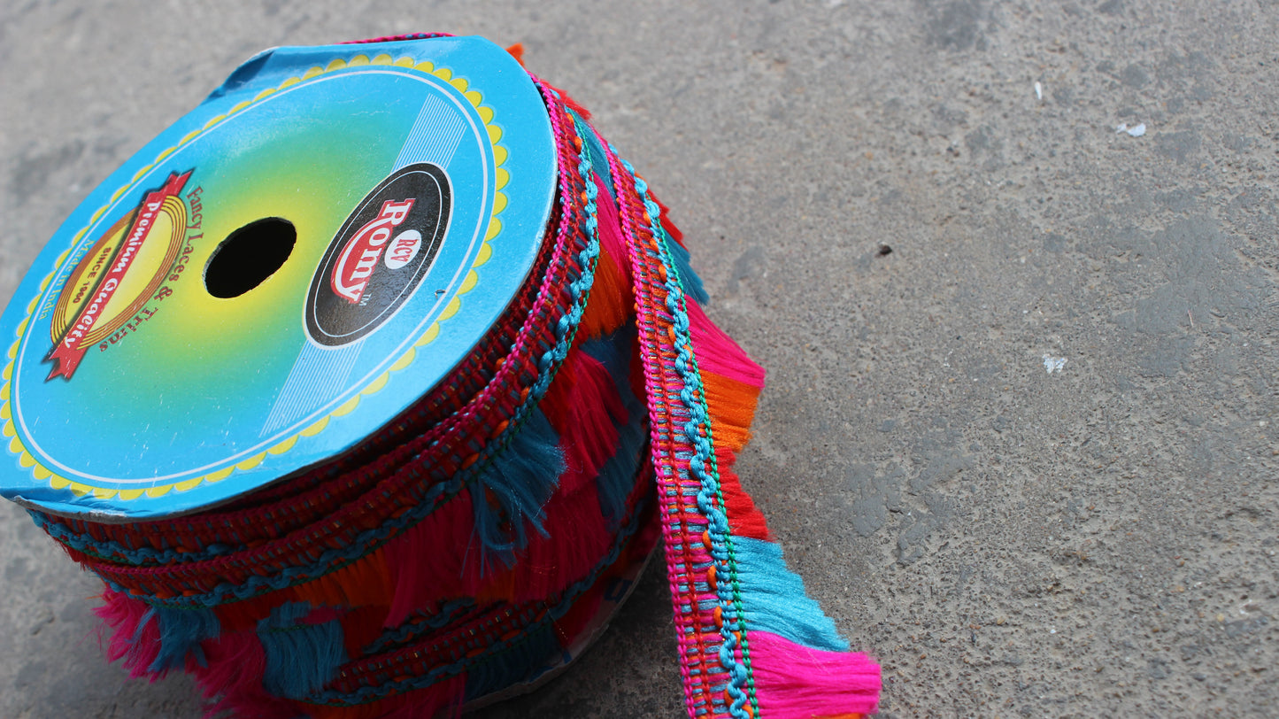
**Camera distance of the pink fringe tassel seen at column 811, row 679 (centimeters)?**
~21 cm

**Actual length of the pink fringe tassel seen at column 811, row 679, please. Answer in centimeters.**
~2 cm

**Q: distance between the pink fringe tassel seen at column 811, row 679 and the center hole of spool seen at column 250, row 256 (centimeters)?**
~14 cm

